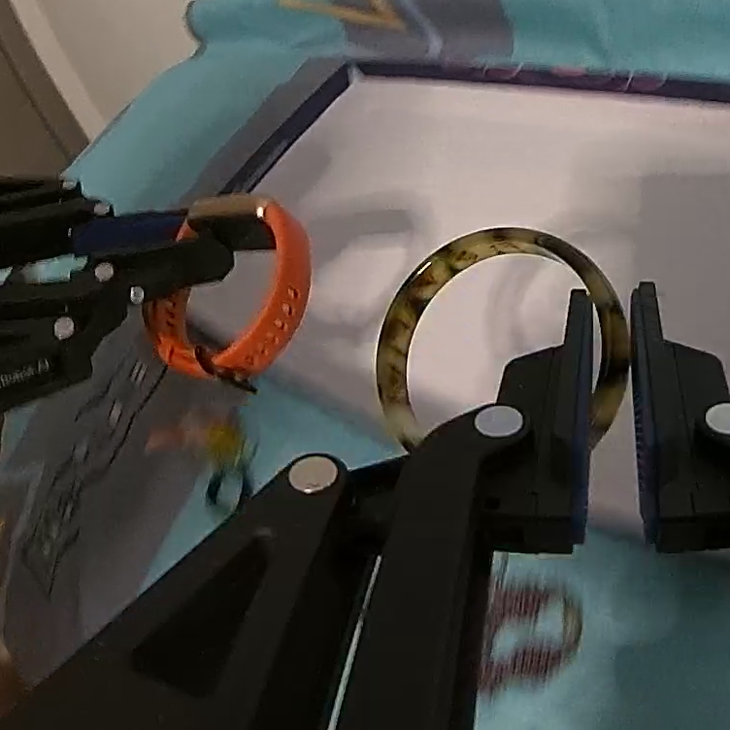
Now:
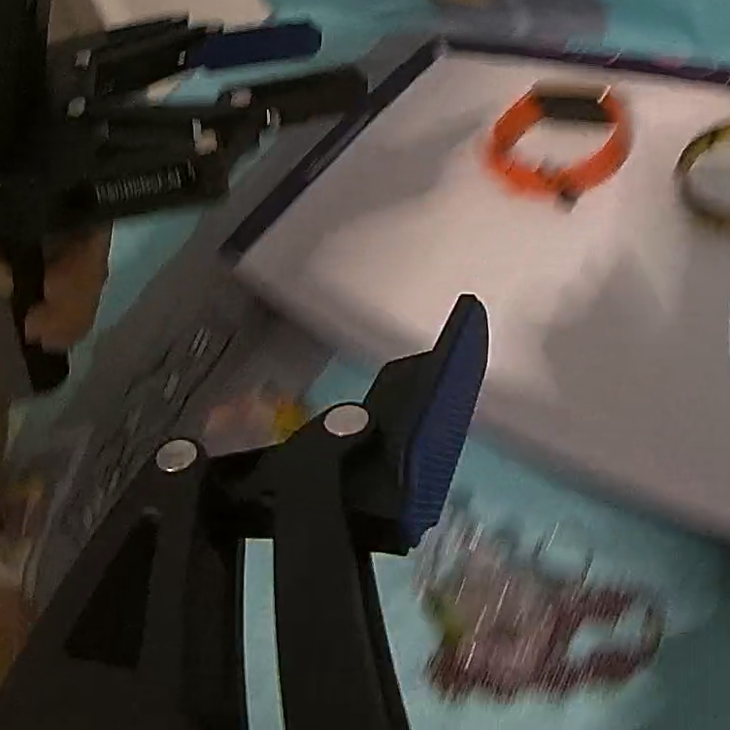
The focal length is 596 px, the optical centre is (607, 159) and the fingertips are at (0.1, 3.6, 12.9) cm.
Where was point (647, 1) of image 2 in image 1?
[551, 14]
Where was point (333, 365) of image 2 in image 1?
[261, 385]
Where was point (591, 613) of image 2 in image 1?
[512, 611]
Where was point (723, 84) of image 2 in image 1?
[622, 90]
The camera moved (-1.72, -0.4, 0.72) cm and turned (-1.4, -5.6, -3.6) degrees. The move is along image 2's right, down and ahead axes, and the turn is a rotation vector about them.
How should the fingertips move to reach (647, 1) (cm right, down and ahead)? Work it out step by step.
In image 1: (551, 14)
Lens distortion: too large to triangulate
Depth ~ 35.5 cm
Right of the camera ~ 2.5 cm
Down from the camera ~ -9.7 cm
From the fingertips = (right, down, depth) - fingertips = (2.5, -9.7, 35.5) - (0.1, 3.6, 12.9) = (2.4, -13.3, 22.6) cm
Is that point where the fingertips would close? no
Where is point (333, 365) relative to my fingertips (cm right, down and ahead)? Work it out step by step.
In image 1: (261, 385)
Lens distortion: too large to triangulate
Depth ~ 22.2 cm
Right of the camera ~ -11.6 cm
Down from the camera ~ 8.7 cm
From the fingertips = (right, down, depth) - fingertips = (-11.6, 8.7, 22.2) - (0.1, 3.6, 12.9) = (-11.7, 5.1, 9.3) cm
Is that point where the fingertips would close? no
